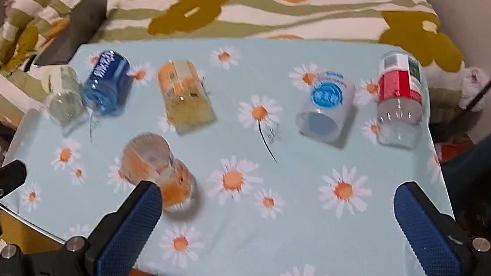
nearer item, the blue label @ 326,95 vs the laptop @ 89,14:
The blue label.
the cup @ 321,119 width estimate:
5.3 cm.
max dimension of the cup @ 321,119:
8.9 cm.
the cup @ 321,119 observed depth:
32.3 cm.
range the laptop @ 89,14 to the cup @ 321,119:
90.5 cm.
